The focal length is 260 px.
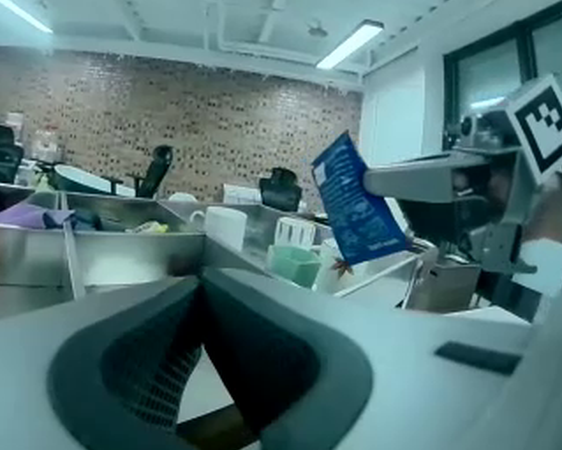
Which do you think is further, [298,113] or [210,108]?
[298,113]

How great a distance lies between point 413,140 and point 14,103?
525.2 centimetres

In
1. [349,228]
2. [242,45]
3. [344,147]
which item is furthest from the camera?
[242,45]

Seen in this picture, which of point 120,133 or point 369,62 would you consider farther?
point 369,62

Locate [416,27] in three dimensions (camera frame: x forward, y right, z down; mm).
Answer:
(2410, 1649, -1977)

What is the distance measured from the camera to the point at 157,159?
223.6cm

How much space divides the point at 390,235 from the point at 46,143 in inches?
158.36

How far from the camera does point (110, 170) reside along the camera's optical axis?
9.775 ft

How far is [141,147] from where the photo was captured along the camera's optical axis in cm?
304.1

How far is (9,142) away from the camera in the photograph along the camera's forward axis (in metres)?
1.238

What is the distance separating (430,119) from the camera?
2.670 meters

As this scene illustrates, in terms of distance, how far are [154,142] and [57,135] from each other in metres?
1.428

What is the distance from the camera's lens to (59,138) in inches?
103.08

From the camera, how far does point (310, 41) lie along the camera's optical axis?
307.0 cm

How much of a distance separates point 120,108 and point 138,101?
0.267m

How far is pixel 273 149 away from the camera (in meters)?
3.579

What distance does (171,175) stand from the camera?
3.257 metres

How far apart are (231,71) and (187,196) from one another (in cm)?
182.2

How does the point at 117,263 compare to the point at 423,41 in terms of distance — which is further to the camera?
the point at 423,41

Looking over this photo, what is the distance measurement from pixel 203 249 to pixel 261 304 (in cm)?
34.9

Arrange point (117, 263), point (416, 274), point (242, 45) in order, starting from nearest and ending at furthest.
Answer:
point (117, 263), point (416, 274), point (242, 45)

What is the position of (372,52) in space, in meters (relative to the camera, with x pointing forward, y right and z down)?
(3.248, 1.412, -2.245)

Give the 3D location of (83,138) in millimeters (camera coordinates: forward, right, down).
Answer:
(2745, -2593, -1040)
